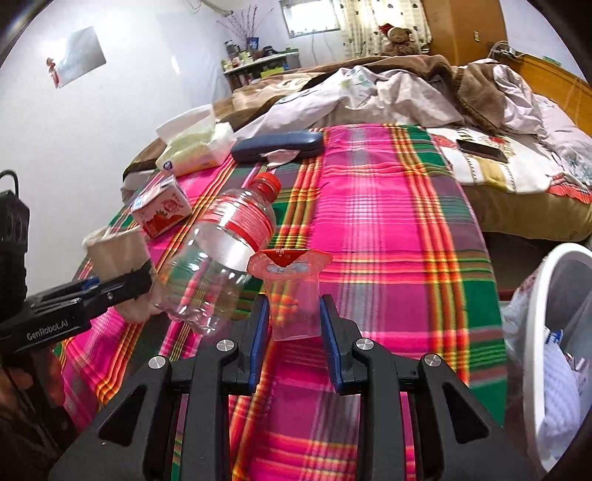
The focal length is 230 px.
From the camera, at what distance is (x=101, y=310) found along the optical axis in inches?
4.28

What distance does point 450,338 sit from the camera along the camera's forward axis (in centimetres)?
11.3

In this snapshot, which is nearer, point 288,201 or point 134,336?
point 134,336

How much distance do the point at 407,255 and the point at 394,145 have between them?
0.634ft

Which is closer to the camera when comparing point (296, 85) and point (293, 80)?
point (296, 85)

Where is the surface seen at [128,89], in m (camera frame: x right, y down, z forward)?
(-1.094, -1.060, 0.966)

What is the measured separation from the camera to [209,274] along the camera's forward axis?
0.144 m

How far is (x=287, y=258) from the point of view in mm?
111

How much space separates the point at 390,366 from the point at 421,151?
291mm

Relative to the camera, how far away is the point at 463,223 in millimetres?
165

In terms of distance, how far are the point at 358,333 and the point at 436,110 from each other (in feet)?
2.462

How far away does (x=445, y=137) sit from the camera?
479 millimetres

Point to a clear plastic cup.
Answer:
[294, 296]

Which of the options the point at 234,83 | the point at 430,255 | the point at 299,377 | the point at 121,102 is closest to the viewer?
the point at 299,377

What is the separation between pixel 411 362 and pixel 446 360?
0.070 meters

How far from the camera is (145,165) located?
0.590 metres

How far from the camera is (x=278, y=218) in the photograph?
22.9 cm

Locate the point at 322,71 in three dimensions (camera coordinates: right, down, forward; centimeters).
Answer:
(20.5, -110.2, 112.3)
